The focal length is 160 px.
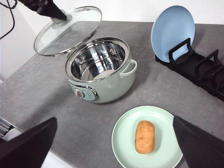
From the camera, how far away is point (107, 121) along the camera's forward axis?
0.53 meters

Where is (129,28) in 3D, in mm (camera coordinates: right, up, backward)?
(84, 311, -896)

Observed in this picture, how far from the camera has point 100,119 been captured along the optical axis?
1.784 feet

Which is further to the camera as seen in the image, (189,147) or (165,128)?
(165,128)

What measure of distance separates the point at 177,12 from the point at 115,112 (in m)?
0.42

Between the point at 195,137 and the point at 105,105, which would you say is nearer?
the point at 195,137

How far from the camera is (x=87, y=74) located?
25.58 inches

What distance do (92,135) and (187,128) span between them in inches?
17.66

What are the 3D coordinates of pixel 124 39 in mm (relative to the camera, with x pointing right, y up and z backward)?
(49, 229, -833)

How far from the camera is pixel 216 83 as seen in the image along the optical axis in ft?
1.65

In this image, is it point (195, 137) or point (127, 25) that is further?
point (127, 25)

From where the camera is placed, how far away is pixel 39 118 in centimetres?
61.7

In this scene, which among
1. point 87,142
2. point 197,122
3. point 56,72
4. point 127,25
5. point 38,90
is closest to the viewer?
point 197,122

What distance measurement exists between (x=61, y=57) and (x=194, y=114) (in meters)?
0.70

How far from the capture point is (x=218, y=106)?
0.47 meters

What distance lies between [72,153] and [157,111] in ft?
0.96

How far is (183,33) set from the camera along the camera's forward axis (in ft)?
2.02

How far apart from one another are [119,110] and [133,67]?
159 mm

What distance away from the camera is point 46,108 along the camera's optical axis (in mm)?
644

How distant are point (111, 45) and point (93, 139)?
353mm

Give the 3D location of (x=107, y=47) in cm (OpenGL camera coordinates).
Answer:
(-2.9, 14.6, -63.3)

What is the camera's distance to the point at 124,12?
933 millimetres

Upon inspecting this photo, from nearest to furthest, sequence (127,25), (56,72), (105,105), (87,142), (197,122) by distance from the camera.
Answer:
(197,122) < (87,142) < (105,105) < (56,72) < (127,25)
